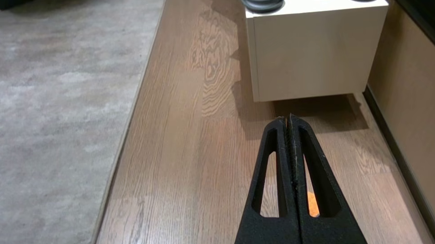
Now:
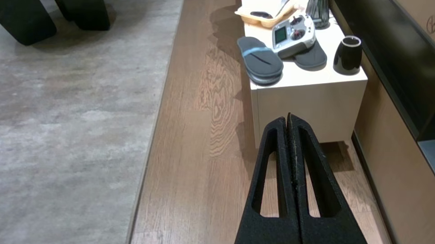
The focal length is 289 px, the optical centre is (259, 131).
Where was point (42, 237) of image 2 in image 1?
[2, 205]
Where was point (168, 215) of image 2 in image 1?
[151, 179]
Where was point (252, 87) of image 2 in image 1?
[248, 15]
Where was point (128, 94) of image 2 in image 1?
[111, 55]
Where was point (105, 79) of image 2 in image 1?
[87, 41]
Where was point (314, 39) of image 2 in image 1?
out of view
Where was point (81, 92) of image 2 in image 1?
[59, 54]
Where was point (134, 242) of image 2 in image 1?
[110, 209]
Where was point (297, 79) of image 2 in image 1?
[302, 7]
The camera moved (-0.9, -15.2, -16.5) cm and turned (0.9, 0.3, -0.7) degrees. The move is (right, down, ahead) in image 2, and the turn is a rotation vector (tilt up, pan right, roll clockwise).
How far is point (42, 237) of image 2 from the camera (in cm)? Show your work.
Same point in image 1: (2, 205)
Lens distortion: small
With the camera's turn undone = (2, 205) rotated by (-0.9, -0.3, 0.7) degrees = (-3, 207)
Disparity in x = -3 - 42 = -45 px
Pixels from centre = -3 - 259 = -262 px
Depth = (focal length * move right - pixels from centre * move ahead) / disparity = (289 * (-0.9) - (-262) * (-16.5)) / (-45) = (-260.1 - 4323) / (-45) = -4583.1 / (-45) = 101.8 cm
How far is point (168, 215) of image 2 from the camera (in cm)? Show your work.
Same point in image 1: (151, 179)
Lens distortion: small
With the camera's turn undone = (151, 179) rotated by (-0.9, -0.3, 0.7) degrees = (148, 182)
Disparity in y = 182 - 215 = -33 px
Pixels from centre = 182 - 131 = 51 px
Depth = (focal length * move down - pixels from centre * move ahead) / disparity = (289 * (-15.2) - 51 * (-16.5)) / (-33) = (-4392.8 - (-841.5)) / (-33) = -3551.3 / (-33) = 107.6 cm
